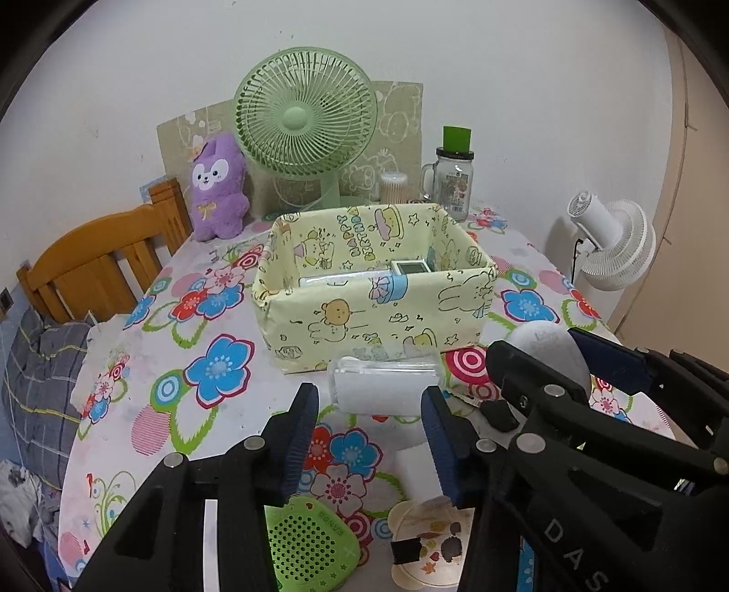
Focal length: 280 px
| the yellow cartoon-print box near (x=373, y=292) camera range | 19.9 centimetres |
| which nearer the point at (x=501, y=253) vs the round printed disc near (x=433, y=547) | the round printed disc near (x=433, y=547) |
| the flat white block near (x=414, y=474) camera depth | 18.4 centimetres |
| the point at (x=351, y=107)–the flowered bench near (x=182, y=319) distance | 36.5 centimetres |
